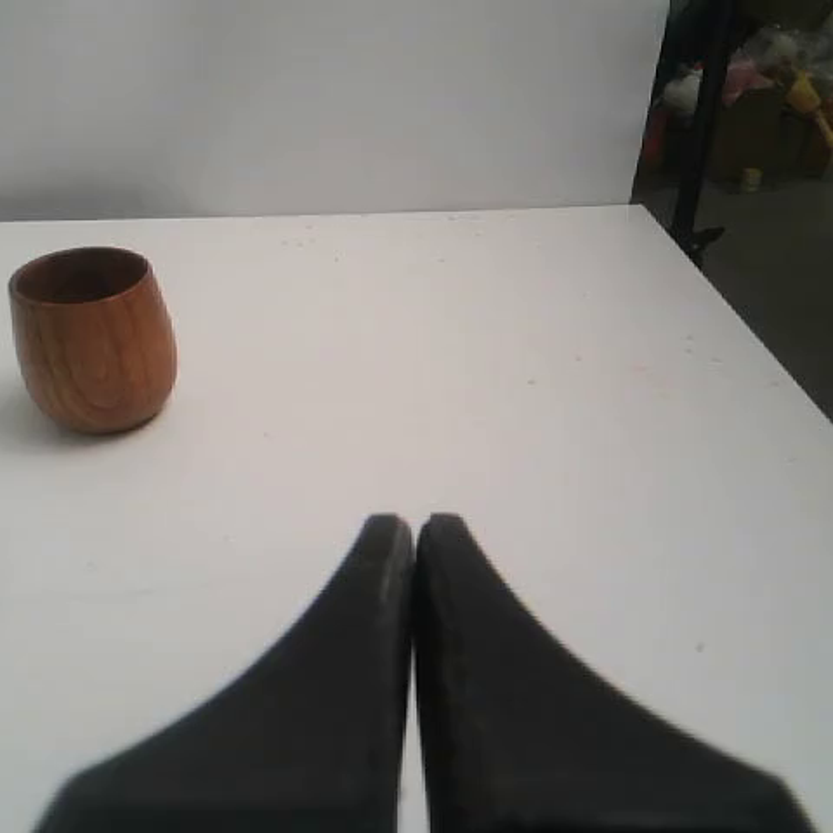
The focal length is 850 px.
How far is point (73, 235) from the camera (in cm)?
65.9
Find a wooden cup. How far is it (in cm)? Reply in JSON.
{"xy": [92, 325], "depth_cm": 40.3}
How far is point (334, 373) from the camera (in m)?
0.500
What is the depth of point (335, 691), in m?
0.072
